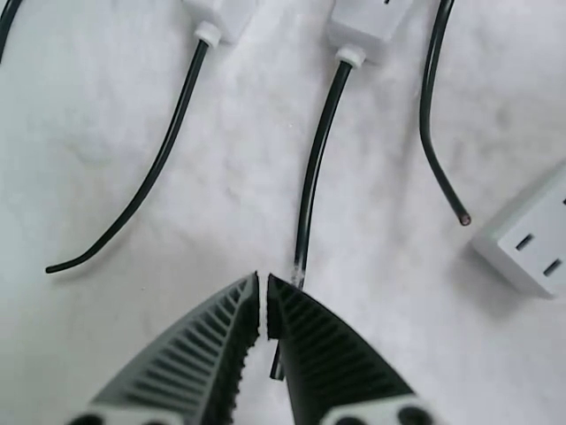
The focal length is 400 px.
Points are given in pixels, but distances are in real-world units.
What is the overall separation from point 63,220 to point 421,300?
0.15 meters

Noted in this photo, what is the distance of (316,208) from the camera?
15.9cm

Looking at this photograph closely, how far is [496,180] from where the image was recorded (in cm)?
14.9

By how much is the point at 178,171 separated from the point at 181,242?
0.03m

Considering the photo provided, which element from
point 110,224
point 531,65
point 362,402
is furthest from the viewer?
point 110,224

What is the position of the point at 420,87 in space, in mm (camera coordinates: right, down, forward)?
(56, -46, 154)

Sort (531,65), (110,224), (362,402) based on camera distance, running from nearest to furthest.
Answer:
(362,402), (531,65), (110,224)

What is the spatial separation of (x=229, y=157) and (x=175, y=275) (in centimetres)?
5.4

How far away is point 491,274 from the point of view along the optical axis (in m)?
0.15

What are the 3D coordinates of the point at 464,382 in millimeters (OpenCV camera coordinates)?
(70, 64, 148)

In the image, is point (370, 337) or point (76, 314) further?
point (76, 314)

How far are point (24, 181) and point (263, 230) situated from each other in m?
0.11

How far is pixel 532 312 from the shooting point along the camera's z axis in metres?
0.15

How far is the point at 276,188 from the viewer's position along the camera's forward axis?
16.2cm

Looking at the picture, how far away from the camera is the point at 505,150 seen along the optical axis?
5.85 inches

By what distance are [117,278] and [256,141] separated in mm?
83

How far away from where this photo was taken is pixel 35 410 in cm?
17.6

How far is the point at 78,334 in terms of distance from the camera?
0.17 meters

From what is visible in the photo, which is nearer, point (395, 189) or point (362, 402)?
point (362, 402)

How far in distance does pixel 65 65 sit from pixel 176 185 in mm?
77

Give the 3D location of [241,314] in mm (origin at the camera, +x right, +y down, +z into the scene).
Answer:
(-9, 28, 108)

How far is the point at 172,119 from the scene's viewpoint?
162 mm

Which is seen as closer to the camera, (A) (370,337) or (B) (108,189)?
(A) (370,337)
